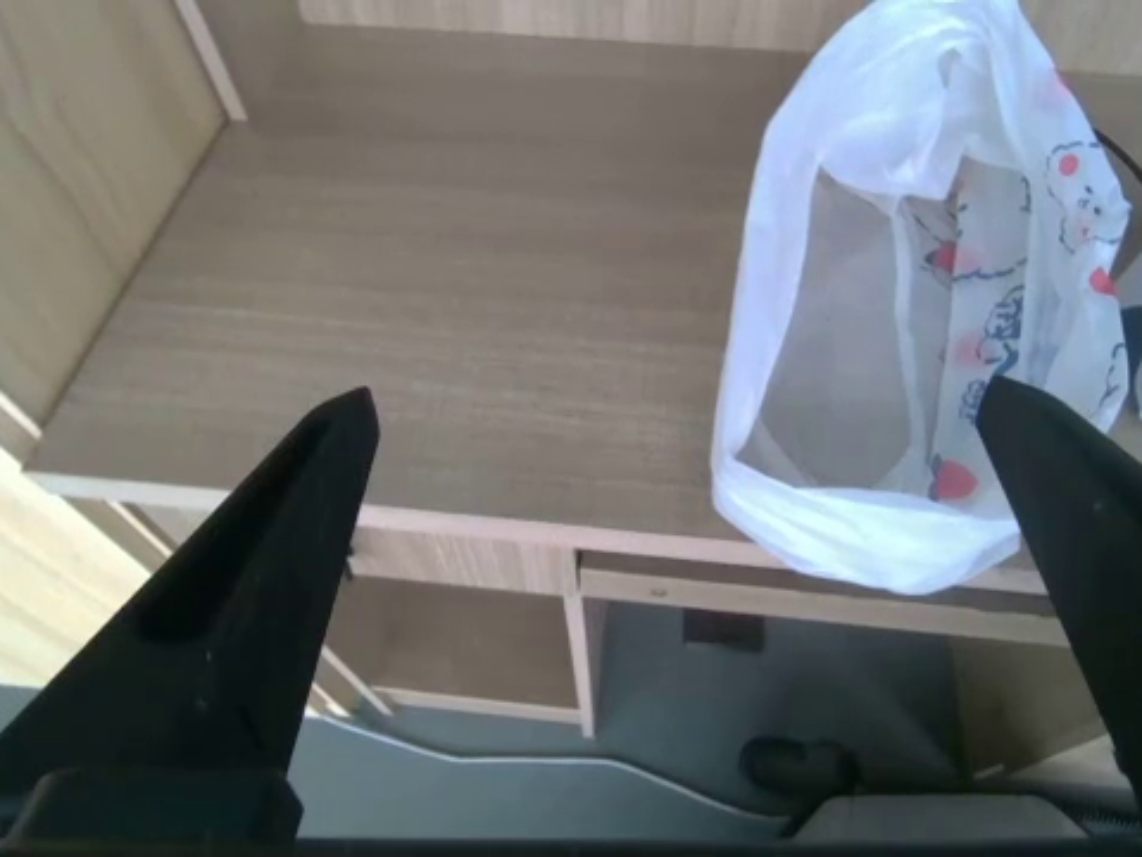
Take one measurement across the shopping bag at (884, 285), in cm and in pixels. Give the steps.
Actual span ≈ 19.4 cm
Edges: (738, 262), (1121, 323)
Span in pixels = √((1121 - 738)² + (323 - 262)²) = 388 px
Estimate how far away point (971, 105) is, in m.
0.49
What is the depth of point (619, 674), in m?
1.08
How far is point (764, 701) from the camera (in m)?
1.06
